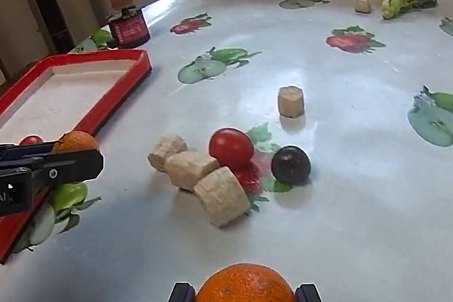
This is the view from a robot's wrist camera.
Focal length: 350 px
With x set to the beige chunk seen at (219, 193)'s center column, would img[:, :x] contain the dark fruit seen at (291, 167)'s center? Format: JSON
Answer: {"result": "no"}
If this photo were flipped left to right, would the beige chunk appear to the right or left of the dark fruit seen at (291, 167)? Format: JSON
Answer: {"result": "right"}
